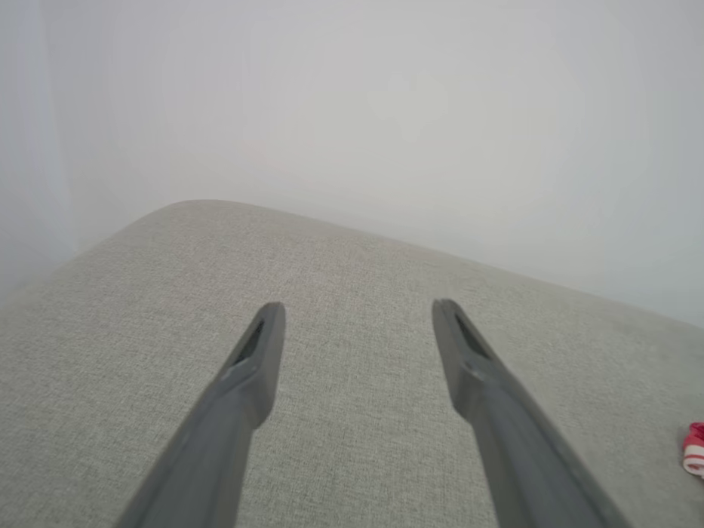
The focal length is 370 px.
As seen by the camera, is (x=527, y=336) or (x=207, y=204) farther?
(x=207, y=204)

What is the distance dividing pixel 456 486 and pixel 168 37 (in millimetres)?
637

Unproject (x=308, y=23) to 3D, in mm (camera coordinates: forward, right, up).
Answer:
(493, -59, 329)

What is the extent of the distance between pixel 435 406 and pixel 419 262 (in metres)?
0.195

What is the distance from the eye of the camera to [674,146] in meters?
0.525

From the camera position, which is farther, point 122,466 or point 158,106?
point 158,106

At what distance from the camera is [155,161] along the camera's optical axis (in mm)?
626

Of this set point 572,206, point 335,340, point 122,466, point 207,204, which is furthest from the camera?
point 572,206

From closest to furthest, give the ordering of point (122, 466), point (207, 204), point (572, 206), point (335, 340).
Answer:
point (122, 466), point (335, 340), point (207, 204), point (572, 206)

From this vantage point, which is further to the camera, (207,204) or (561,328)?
(207,204)

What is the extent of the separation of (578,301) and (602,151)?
291 millimetres

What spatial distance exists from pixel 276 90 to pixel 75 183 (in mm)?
423

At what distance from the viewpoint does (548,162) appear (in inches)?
21.94

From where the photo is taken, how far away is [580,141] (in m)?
0.536

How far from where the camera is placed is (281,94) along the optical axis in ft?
1.795

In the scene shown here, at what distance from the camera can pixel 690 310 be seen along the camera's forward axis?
67.0cm

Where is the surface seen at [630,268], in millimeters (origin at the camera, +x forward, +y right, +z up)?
(636, 492, -7)

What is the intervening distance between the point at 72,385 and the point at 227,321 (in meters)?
0.102

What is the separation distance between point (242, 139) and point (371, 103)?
0.212 metres

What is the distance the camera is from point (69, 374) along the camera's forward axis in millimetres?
229

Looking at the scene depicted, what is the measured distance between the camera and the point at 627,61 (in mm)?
473

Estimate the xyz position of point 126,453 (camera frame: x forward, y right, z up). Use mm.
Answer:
(197, -119, -101)

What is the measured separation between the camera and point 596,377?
296mm
